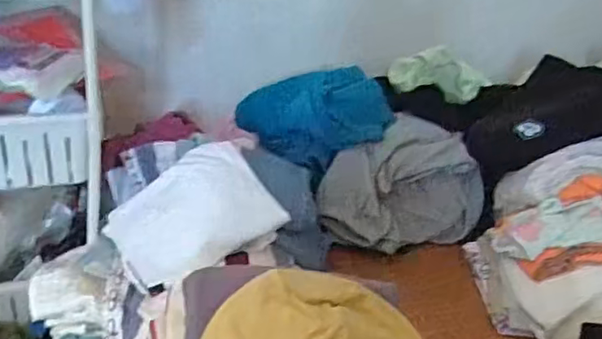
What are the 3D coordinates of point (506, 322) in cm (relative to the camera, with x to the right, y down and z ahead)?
(31.9, 23.7, 91.5)

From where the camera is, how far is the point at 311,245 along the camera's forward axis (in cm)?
96.5

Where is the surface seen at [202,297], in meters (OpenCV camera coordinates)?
(-0.104, 0.135, 0.623)

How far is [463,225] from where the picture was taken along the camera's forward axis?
1.139m

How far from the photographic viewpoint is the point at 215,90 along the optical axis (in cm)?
141.7

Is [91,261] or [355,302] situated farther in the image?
[91,261]

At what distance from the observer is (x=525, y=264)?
923 millimetres

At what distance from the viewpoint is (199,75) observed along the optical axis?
1388 millimetres

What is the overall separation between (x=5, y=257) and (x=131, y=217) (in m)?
0.279

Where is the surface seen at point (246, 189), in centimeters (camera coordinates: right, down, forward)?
(-8.3, 3.0, 88.7)

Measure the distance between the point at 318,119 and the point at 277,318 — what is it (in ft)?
1.837

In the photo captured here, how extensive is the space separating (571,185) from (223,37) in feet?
2.701

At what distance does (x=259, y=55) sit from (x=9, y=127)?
71.9 centimetres

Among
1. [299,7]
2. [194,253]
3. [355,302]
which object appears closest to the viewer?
[355,302]

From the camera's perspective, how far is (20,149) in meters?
0.850

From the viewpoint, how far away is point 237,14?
139.1cm

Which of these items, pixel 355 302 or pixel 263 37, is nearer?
pixel 355 302

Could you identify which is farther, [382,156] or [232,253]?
[382,156]

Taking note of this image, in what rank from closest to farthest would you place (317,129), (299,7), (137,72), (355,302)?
1. (355,302)
2. (317,129)
3. (137,72)
4. (299,7)

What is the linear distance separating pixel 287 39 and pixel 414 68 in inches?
14.98

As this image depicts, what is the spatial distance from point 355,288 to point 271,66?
91.3 centimetres

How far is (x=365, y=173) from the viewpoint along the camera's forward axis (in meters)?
1.104

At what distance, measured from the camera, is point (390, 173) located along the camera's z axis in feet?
3.634
